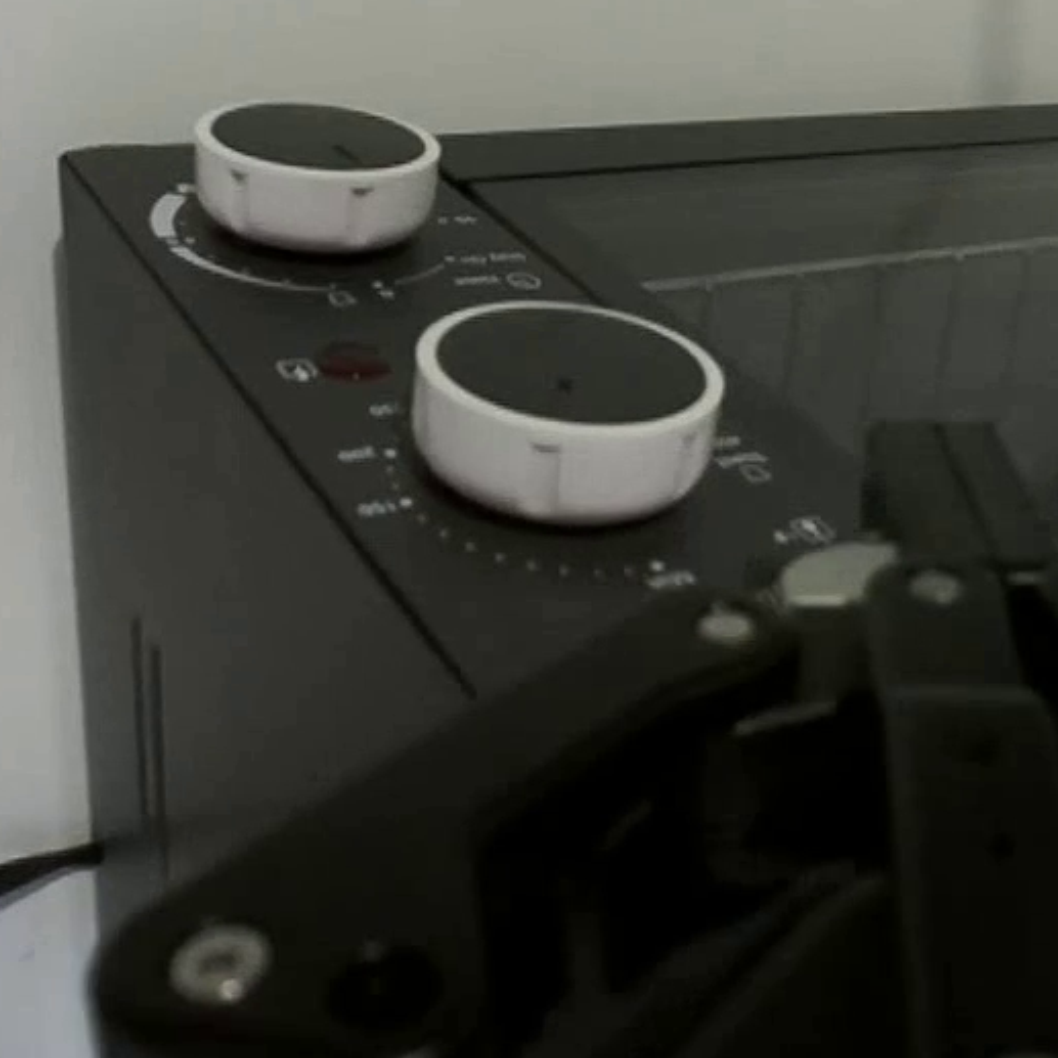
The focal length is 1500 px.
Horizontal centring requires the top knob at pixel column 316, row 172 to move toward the right.
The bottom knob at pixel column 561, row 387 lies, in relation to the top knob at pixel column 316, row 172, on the right side of it in the image.
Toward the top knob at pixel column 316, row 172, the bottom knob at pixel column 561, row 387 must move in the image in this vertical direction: up.
